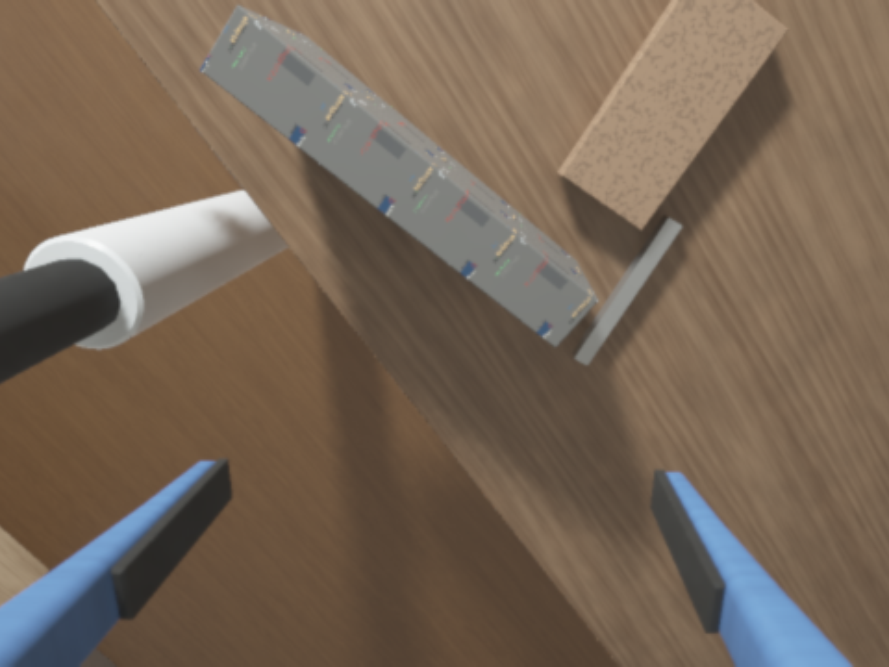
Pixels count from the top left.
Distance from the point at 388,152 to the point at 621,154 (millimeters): 170 millimetres
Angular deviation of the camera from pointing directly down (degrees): 20 deg
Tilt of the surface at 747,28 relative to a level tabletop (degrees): 0 deg
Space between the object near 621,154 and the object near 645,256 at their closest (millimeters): 15 millimetres
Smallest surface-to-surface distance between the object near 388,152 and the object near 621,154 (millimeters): 41 millimetres
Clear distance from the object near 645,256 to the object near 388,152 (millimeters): 39 millimetres
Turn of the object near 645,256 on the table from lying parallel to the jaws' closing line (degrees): 61 deg
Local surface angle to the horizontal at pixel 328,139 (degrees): 0 deg
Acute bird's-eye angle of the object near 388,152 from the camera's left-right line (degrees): 37 deg
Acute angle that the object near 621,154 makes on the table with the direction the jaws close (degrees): 58 deg
